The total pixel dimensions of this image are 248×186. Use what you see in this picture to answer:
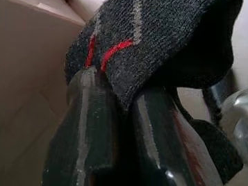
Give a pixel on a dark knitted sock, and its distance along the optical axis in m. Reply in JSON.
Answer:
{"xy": [163, 22], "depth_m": 0.084}

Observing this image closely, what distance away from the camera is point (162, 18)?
0.085m

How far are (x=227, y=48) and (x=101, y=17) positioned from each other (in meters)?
0.047

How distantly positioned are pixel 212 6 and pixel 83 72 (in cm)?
4.5

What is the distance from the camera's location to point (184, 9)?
0.271ft

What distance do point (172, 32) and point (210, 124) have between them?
0.042 m

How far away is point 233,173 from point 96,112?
2.55 inches

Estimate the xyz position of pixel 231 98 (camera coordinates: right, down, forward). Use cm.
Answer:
(14.5, 0.7, 40.5)

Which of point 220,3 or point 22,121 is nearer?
point 220,3

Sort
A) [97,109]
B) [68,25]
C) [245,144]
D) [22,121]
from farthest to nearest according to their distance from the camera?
[22,121] > [68,25] > [245,144] > [97,109]

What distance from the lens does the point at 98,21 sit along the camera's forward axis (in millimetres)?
111

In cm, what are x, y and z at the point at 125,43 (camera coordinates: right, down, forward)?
(0.0, -1.6, 8.9)

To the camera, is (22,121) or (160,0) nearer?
(160,0)

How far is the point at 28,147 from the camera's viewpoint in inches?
31.95

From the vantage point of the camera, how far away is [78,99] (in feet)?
0.247

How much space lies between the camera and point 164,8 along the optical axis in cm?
8.6

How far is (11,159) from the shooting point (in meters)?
0.828

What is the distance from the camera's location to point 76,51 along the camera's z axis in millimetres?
128
